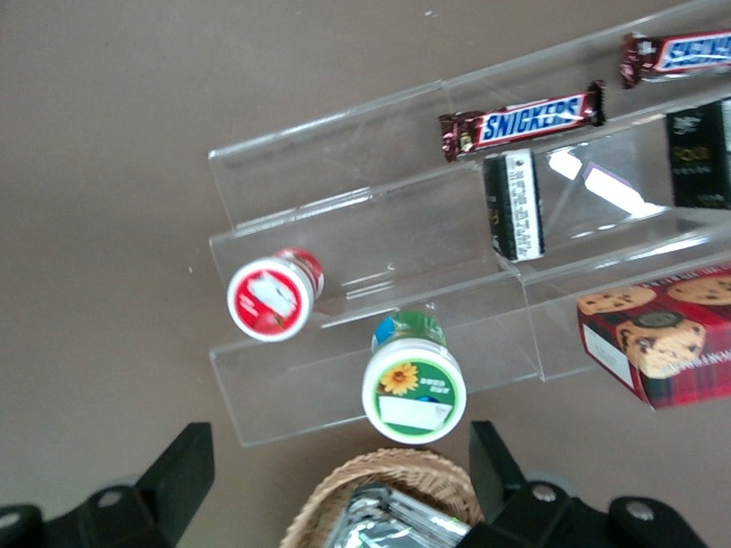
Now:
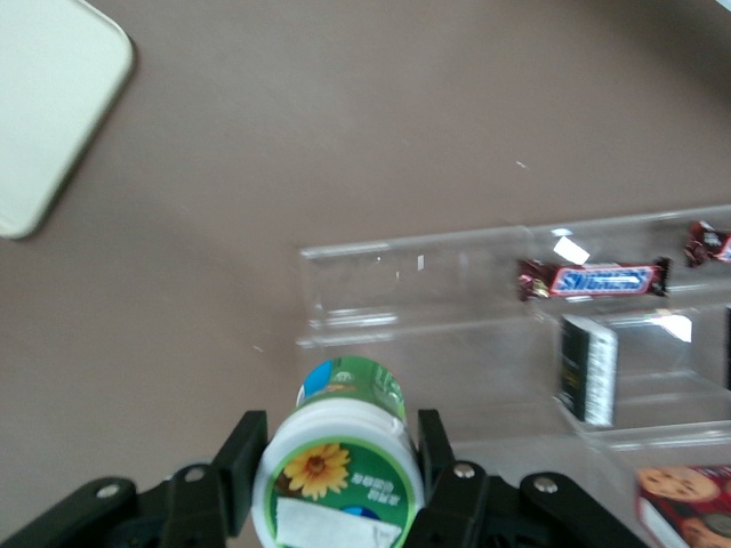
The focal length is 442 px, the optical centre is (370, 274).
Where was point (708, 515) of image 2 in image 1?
[641, 316]
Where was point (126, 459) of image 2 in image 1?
[81, 406]
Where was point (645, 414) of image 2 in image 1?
[593, 253]
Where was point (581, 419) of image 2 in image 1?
[513, 258]
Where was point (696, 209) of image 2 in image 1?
[628, 23]
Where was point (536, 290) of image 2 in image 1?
[463, 146]
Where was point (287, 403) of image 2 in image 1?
[229, 320]
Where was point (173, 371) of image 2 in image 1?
[105, 308]
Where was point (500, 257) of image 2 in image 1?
[420, 118]
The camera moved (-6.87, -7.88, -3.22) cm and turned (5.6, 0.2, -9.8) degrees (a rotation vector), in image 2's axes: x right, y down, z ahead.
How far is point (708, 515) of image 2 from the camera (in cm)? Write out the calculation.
Same point in image 1: (641, 316)
Lens distortion: small
With the camera's turn undone = (641, 316) rotated by (-5.6, -0.2, 9.8) degrees = (629, 406)
Shift in y = 406 - 515 = -109 px
Pixels from centre = 406 - 274 = 132 px
Depth = (focal length * move down - pixels from centre * move ahead) / shift = (442 * (-7.88) - 132 * (-3.22)) / (-109) = (-3482.96 - (-425.04)) / (-109) = -3057.92 / (-109) = 28.1 cm
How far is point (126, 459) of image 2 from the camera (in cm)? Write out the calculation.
Same point in image 1: (81, 406)
Lens distortion: small
With the camera's turn undone = (81, 406) rotated by (-5.6, -0.2, 9.8) degrees = (48, 401)
Shift in x = 48 - 126 = -78 px
Pixels from centre = 48 - 370 = -322 px
Depth = (focal length * move right - pixels from centre * move ahead) / shift = (442 * (-6.87) - (-322) * (-3.22)) / (-78) = (-3036.54 - 1036.84) / (-78) = -4073.38 / (-78) = 52.2 cm
